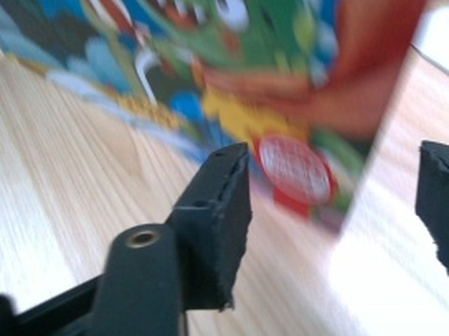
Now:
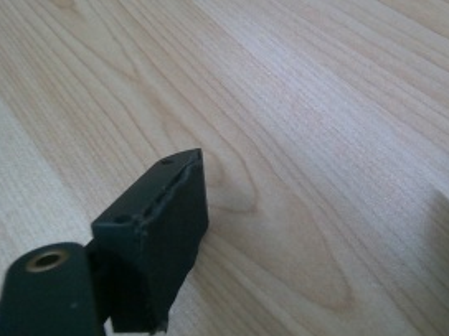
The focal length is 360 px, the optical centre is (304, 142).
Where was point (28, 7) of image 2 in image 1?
[100, 167]
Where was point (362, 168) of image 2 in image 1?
out of view
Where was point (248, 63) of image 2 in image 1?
[291, 254]
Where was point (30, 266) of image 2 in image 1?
on the gripper
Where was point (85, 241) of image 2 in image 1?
on the gripper
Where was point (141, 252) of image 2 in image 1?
on the gripper
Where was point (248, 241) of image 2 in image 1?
out of view
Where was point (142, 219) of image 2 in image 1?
on the gripper
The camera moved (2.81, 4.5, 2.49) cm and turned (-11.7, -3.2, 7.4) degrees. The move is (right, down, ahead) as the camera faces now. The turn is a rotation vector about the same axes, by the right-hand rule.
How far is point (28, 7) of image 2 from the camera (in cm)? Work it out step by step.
Match in image 1: (100, 167)
Lens distortion: small
Corrected for the turn = (100, 167) rotated by (11.7, 3.2, -7.4) degrees = (126, 118)
Disparity in y = 118 - 7 = 111 px
Pixels from centre = 118 - 142 = -24 px
Depth = (focal length * move down - pixels from centre * move ahead) / disparity = (360 * 4.5 - (-24) * 2.49) / 111 = (1620 - (-59.76)) / 111 = 1679.76 / 111 = 15.1 cm
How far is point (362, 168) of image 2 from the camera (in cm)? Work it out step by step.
Match in image 1: out of view, so can't triangulate
Depth by eye: about 11.2 cm
